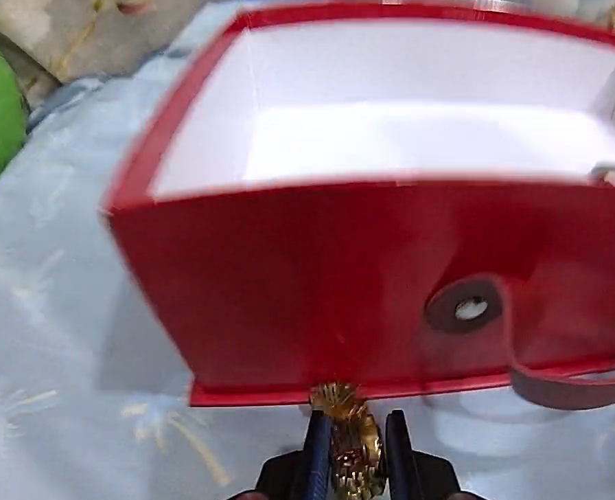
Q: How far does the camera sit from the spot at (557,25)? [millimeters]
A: 255 mm
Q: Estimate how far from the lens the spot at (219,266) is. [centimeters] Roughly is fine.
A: 11 cm
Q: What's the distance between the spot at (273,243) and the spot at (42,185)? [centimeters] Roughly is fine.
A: 28 cm
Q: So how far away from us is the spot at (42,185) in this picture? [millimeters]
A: 283 mm
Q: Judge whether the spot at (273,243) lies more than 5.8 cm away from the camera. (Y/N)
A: Y
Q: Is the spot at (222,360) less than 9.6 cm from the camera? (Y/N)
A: N
